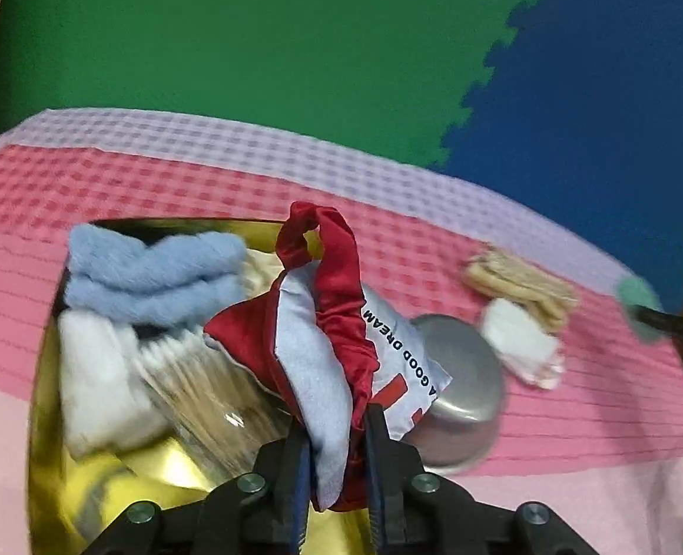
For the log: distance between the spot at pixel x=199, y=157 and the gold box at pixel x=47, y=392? 31.8 centimeters
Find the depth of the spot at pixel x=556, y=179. 53.6 centimeters
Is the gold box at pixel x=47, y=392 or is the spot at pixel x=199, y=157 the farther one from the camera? the spot at pixel x=199, y=157
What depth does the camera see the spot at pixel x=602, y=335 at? 40.4 centimeters
